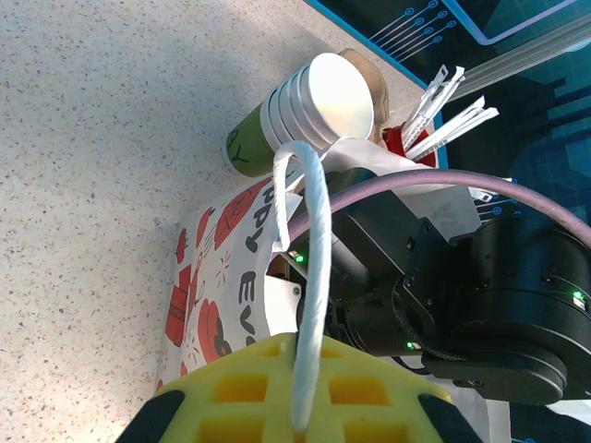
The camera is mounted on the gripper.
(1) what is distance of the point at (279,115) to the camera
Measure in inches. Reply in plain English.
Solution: From the lens, the point at (279,115) is about 13.4 in away.
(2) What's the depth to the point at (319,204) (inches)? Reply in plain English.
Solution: The distance between the lens and the point at (319,204) is 2.9 in.
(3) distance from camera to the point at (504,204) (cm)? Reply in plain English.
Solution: From where the picture was taken, the point at (504,204) is about 78.2 cm away.
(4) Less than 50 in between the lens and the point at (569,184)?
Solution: yes
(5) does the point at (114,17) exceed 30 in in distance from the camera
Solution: no
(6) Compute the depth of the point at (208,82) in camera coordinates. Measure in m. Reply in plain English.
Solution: The point at (208,82) has a depth from the camera of 0.446 m.
